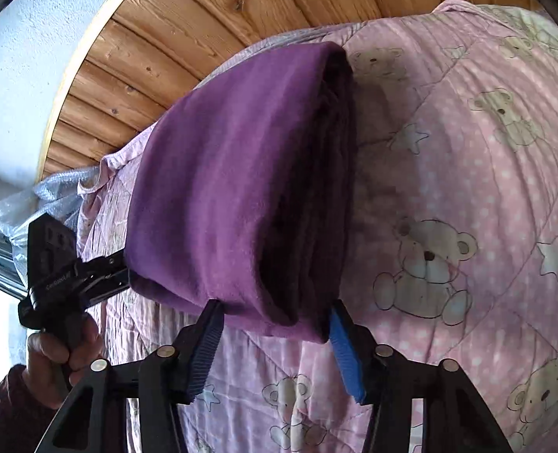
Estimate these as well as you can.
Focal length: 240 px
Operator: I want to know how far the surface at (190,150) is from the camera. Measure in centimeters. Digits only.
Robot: 15.6
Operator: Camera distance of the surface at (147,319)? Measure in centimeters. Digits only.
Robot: 22.9
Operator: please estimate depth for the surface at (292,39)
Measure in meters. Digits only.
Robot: 0.230
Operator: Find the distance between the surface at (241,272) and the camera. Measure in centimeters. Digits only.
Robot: 9.7
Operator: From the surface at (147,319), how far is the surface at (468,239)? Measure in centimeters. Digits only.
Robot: 30.1
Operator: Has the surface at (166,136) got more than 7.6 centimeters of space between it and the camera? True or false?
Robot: True.
